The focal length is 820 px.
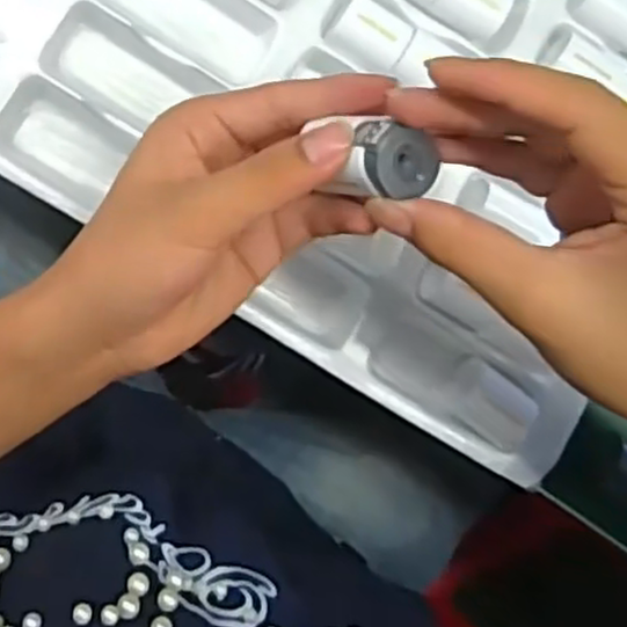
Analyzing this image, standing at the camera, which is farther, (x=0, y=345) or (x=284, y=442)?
(x=284, y=442)

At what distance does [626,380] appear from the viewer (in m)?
0.287

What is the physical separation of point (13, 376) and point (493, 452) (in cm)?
24.3

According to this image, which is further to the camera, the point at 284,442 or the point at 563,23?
the point at 284,442

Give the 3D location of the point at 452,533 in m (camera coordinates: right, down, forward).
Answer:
(0.094, 0.147, 0.638)

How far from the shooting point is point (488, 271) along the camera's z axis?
0.285 metres

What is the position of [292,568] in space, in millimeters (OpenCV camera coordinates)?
(-13, 117, 429)

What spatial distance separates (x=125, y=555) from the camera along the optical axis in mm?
331

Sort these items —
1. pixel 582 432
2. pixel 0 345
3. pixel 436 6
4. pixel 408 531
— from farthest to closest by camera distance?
pixel 408 531 > pixel 582 432 > pixel 436 6 > pixel 0 345

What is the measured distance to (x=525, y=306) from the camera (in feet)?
0.929

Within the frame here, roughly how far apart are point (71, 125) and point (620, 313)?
256mm

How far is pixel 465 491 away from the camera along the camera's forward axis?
0.653m

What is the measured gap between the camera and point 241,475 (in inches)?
19.98

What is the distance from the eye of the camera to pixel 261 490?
51.1 centimetres

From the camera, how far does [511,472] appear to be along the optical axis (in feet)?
1.497

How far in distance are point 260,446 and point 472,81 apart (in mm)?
401

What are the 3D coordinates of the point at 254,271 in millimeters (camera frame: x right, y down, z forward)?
(-25, -19, 342)

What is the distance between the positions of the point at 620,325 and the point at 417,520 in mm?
357

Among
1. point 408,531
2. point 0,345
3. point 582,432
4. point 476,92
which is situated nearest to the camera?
point 476,92

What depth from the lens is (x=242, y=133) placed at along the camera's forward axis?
314 mm

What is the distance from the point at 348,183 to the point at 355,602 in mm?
223

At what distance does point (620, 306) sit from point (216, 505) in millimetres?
243
